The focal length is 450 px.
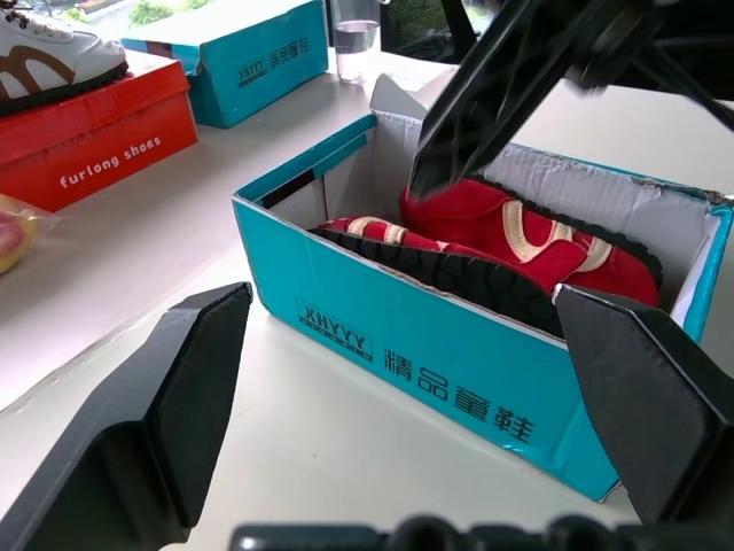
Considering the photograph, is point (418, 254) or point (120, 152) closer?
point (418, 254)

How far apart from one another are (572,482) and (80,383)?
0.24 m

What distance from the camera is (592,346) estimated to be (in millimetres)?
85

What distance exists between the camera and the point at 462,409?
0.20 m

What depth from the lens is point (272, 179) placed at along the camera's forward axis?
22.3 cm

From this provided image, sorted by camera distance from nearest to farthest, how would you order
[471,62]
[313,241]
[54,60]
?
[471,62] → [313,241] → [54,60]

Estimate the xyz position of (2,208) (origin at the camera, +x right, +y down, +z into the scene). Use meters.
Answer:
(-0.234, -0.045, 0.285)

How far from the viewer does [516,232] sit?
234mm

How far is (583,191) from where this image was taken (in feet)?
0.74

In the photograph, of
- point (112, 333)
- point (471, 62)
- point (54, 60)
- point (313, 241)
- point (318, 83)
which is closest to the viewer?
point (471, 62)

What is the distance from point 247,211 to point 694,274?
191 millimetres

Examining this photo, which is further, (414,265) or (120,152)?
(120,152)

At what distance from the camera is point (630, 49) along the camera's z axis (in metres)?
0.13

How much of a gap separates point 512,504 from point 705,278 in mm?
116

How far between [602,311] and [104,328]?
27.4cm

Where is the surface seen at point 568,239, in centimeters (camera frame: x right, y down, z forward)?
(9.9, -1.9, 22.2)

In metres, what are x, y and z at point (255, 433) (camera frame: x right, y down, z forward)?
(-0.052, 0.073, 0.212)

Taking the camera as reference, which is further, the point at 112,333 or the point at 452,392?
the point at 112,333

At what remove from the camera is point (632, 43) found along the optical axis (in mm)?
126

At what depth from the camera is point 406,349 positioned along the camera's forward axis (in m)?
0.19

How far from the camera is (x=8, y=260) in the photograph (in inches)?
11.42

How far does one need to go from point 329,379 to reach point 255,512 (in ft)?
0.23

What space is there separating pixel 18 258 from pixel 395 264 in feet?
0.97
